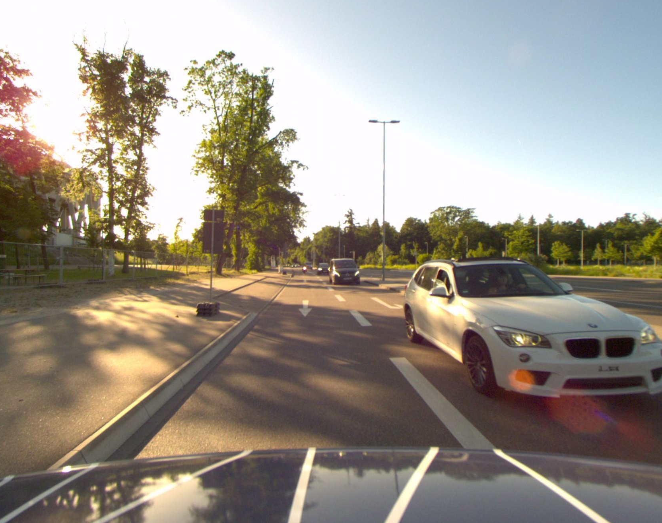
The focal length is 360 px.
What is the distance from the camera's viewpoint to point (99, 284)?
19.5 m

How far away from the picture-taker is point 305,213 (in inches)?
2359

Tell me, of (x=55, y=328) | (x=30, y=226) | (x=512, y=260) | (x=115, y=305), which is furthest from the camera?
(x=512, y=260)

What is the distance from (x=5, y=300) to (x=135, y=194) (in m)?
24.4

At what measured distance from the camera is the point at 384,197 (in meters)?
27.8

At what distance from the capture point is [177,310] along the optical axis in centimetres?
1173

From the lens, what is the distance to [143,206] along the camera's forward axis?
32850mm

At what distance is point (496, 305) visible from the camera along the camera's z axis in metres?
5.20

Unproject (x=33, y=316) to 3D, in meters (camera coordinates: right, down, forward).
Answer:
(-8.10, 1.50, 9.45)

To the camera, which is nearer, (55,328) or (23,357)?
(23,357)

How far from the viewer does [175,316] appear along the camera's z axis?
10310 millimetres

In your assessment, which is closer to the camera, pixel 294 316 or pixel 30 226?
pixel 294 316

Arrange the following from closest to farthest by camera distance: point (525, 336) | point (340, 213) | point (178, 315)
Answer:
point (525, 336) < point (178, 315) < point (340, 213)

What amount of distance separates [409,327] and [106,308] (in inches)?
391

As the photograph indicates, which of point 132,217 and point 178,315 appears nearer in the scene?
point 178,315

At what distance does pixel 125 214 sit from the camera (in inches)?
1342

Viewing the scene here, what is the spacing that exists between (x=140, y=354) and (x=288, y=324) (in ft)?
15.1

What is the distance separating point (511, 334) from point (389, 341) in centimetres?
365

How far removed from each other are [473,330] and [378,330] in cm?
453

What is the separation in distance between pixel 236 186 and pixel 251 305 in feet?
72.0

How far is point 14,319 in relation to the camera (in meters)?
8.96

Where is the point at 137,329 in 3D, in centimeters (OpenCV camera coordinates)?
(-449, 157, 815)

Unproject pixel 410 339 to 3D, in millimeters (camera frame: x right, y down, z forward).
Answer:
(1574, 1571, 7306)
